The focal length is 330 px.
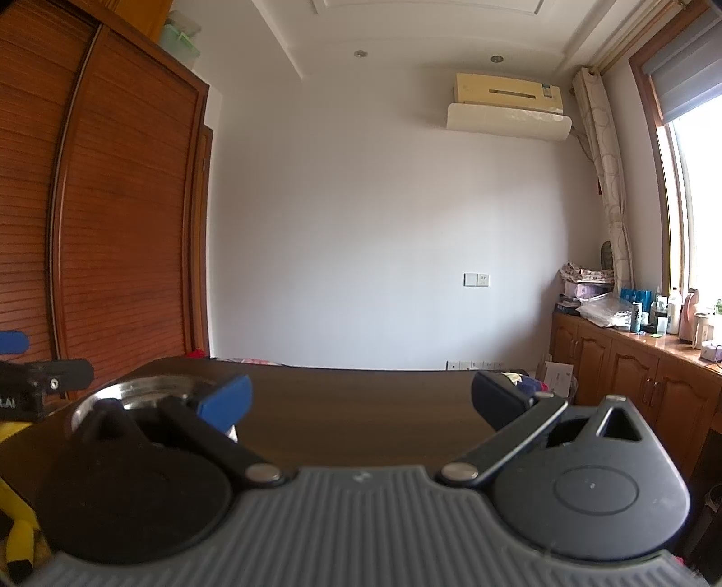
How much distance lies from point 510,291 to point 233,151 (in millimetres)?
2238

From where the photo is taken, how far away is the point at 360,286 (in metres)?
2.184

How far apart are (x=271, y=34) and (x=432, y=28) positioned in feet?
3.259

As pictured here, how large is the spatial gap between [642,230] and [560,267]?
67.3cm

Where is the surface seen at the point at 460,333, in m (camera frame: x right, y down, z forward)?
(0.628, 0.252, 2.123)

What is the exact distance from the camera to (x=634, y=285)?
149.4cm

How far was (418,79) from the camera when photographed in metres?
1.982

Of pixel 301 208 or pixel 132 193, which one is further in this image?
pixel 301 208

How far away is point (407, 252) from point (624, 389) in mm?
1526

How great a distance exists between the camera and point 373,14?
1.425 m

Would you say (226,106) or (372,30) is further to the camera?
(226,106)

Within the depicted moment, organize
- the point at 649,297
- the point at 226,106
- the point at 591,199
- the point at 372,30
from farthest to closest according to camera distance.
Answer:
the point at 226,106 > the point at 591,199 > the point at 372,30 > the point at 649,297

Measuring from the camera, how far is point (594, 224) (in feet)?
6.240

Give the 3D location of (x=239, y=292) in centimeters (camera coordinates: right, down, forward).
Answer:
(-91.7, -1.8, 230.6)

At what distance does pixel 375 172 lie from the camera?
2.096 metres

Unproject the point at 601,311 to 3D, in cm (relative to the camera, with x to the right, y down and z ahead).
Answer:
(126.4, 8.8, 144.9)

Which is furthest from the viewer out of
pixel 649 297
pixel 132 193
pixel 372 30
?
pixel 372 30

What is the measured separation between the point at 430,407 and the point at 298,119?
2290 millimetres

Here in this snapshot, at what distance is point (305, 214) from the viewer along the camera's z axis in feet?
7.167

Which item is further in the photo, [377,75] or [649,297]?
[377,75]

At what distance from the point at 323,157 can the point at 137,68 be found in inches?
57.83

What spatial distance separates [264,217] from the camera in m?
2.226

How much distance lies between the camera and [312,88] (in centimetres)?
208.9
